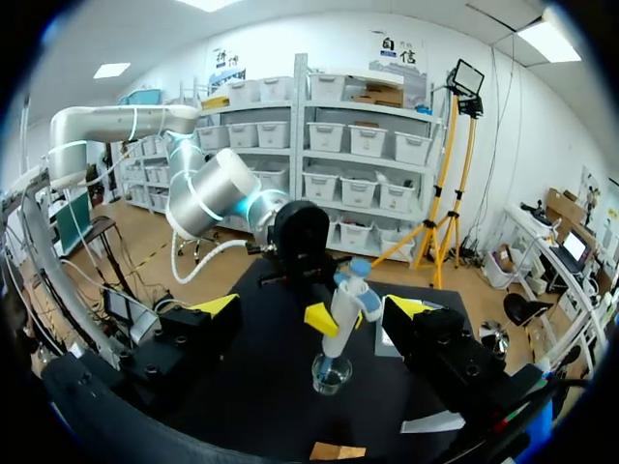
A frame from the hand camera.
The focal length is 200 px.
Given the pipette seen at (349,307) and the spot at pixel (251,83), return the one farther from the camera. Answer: the spot at pixel (251,83)
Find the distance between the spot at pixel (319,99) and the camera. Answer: Around 1.37m.
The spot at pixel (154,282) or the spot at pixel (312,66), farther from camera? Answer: The spot at pixel (312,66) is further.
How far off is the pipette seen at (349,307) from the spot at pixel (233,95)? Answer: 1.99m
